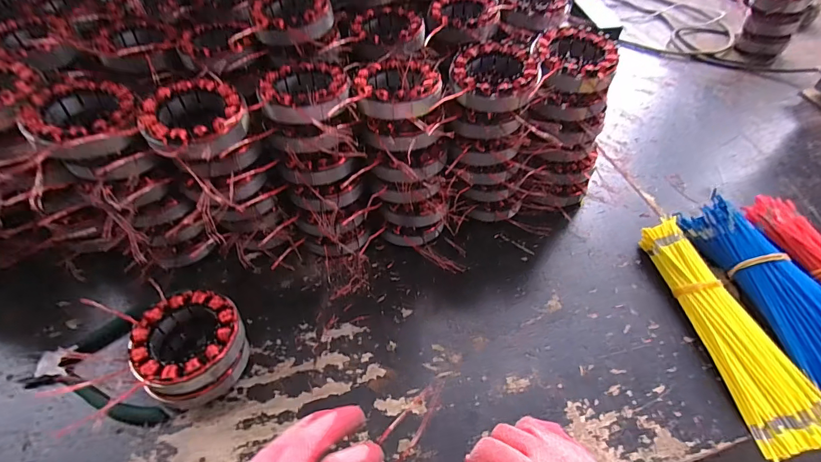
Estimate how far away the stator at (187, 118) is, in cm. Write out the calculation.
Edge pixels: (138, 118), (249, 118)
Real size ≈ 10.2 cm
Apparent size = 249 − 138 = 111 px
Focal length ≈ 400 px
Distance from the camera = focal length × real size ÷ apparent size = 400 × 10.2 ÷ 111 = 36.8 cm
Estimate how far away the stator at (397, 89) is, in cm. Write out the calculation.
Edge pixels: (353, 85), (442, 85)
Real size ≈ 8.8 cm
Apparent size = 442 − 353 = 89 px
Distance from the camera = focal length × real size ÷ apparent size = 400 × 8.8 ÷ 89 = 39.6 cm
